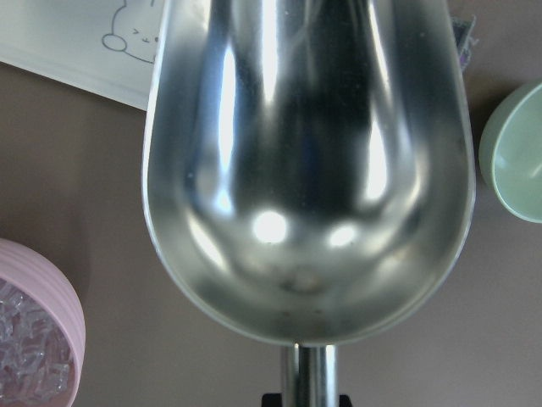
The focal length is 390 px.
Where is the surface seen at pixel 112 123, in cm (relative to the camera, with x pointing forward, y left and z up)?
(34.2, 13.9, 6.9)

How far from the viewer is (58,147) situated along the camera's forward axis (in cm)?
34.5

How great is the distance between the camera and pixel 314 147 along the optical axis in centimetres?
10.3

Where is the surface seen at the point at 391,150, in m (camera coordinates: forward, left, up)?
(0.102, -0.031, 0.014)

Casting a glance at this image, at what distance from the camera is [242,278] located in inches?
3.73

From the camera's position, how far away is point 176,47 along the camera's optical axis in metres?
0.114

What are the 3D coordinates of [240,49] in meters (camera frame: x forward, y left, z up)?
(0.107, 0.009, 0.042)

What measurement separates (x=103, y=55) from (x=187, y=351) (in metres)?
0.310

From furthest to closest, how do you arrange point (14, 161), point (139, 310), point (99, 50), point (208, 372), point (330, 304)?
point (208, 372)
point (139, 310)
point (14, 161)
point (99, 50)
point (330, 304)

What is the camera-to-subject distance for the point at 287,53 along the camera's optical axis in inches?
4.11

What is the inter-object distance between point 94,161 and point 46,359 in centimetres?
18.9

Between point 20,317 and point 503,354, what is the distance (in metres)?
0.530

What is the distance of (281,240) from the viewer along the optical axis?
0.099 meters

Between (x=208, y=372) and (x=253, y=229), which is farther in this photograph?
(x=208, y=372)

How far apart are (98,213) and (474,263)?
0.391 metres

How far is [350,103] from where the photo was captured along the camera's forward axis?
0.338ft

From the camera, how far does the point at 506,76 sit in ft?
1.165

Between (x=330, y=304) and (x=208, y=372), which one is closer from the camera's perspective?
(x=330, y=304)

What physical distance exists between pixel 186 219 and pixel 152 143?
0.97 inches

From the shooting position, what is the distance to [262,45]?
4.17 inches

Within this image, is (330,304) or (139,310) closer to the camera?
(330,304)

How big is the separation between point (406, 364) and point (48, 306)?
1.274 feet

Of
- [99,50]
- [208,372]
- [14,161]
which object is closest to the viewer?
[99,50]
